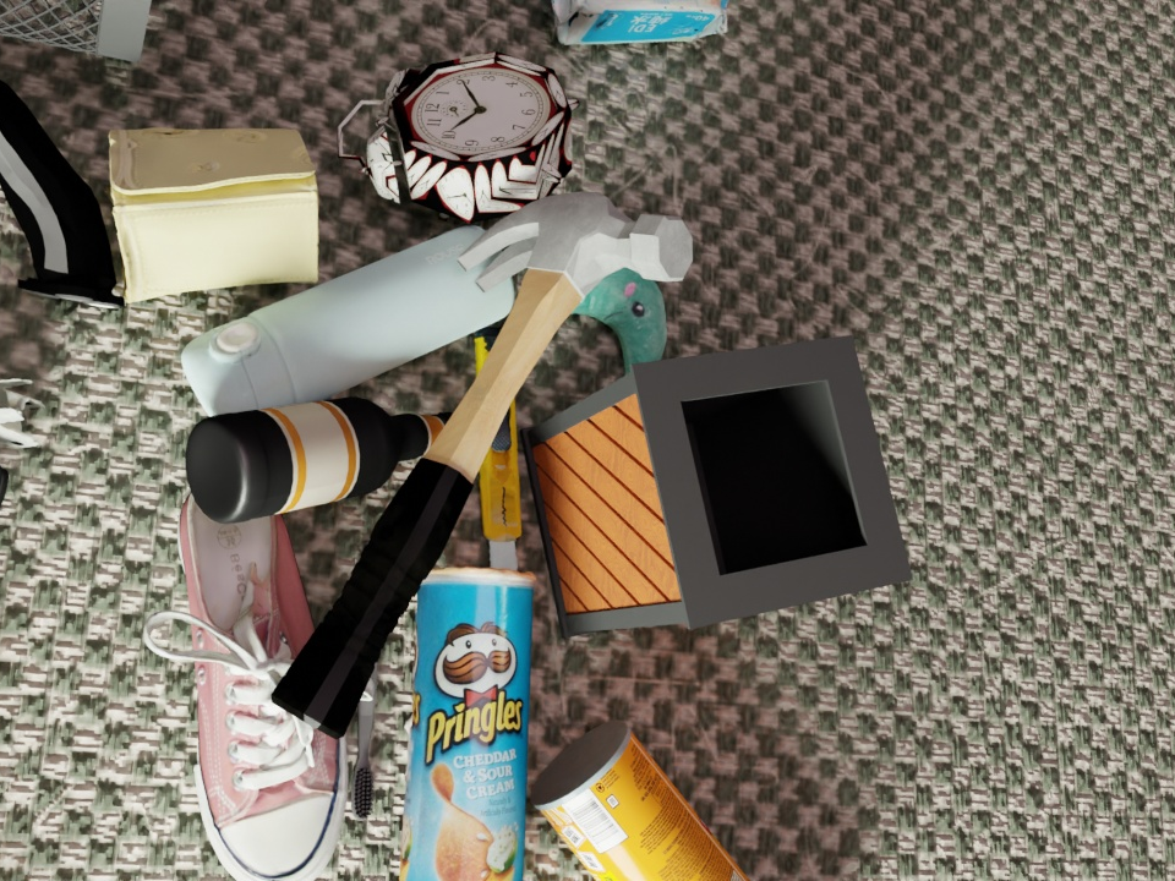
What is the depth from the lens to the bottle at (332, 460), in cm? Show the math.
Edges: (186, 457), (447, 420)
Physical span across the view ~ 15.5 cm
Span in pixels = sqrt((447 - 186)**2 + (457 - 420)**2) = 264 px
Focal length ~ 1120 px
Distance = focal length * physical span / span in pixels = 1120 * 15.5 / 264 = 65.8 cm
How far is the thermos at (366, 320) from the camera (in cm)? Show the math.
Edges: (201, 407), (509, 280)
Physical span across the view ~ 20.4 cm
Span in pixels = sqrt((509 - 201)**2 + (407 - 280)**2) = 333 px
Distance = focal length * physical span / span in pixels = 1120 * 20.4 / 333 = 68.6 cm
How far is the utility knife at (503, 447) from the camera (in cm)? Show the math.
Edges: (492, 328), (503, 569)
Physical span across the view ~ 15.8 cm
Span in pixels = sqrt((503 - 492)**2 + (569 - 328)**2) = 241 px
Distance = focal length * physical span / span in pixels = 1120 * 15.8 / 241 = 73.4 cm
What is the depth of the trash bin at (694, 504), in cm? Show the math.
Edges: (540, 527), (882, 452)
Physical span across the view ~ 21.2 cm
Span in pixels = sqrt((882 - 540)**2 + (527 - 452)**2) = 350 px
Distance = focal length * physical span / span in pixels = 1120 * 21.2 / 350 = 67.8 cm
